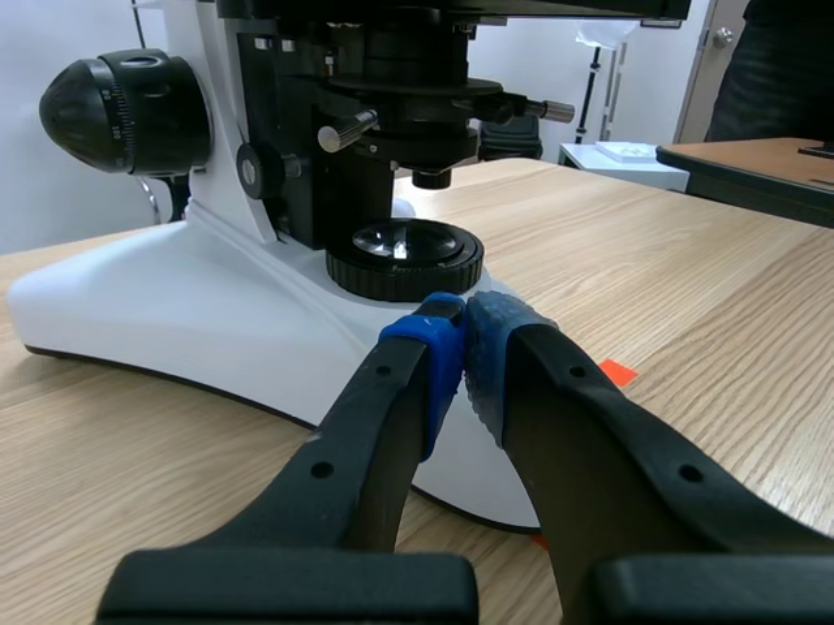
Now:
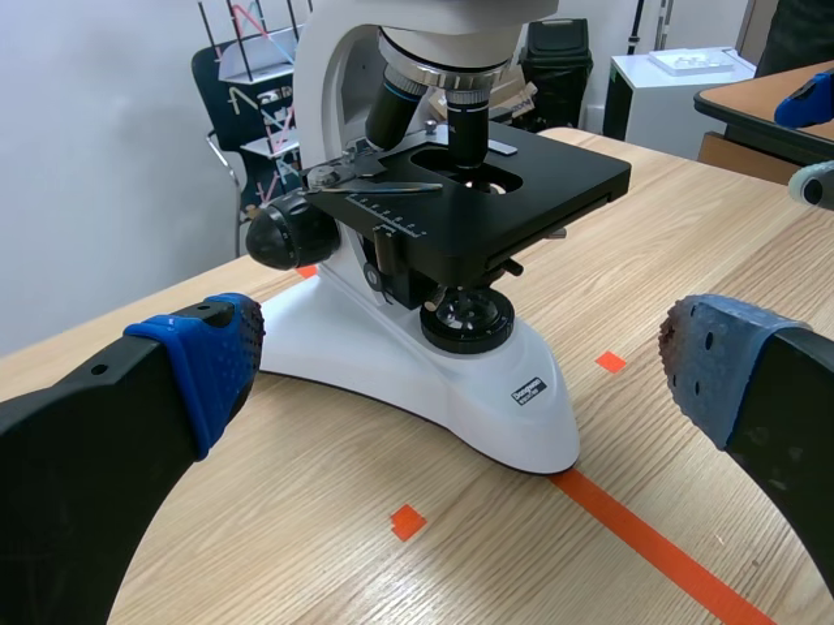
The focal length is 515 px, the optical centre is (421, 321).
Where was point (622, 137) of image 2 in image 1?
hidden
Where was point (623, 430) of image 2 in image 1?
hidden
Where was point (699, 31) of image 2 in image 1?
[638, 133]
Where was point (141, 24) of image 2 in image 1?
[65, 26]
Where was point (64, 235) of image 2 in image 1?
out of view
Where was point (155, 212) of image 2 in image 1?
[55, 237]
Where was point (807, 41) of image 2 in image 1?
[750, 122]
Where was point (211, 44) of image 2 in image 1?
hidden
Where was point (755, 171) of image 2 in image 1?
hidden
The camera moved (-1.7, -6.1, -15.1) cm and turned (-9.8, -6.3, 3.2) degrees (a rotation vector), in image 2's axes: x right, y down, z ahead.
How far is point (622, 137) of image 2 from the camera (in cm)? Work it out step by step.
In image 1: hidden, so can't triangulate
Depth ~ 189.2 cm
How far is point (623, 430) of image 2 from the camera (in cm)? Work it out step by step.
In image 1: hidden, so can't triangulate
Depth ~ 37.3 cm
